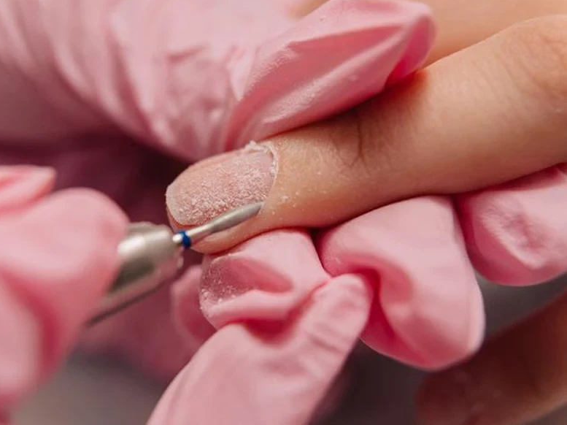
In this image, the depth of the metal drill bit at pixel 217,225 is roughly 5.0 inches.
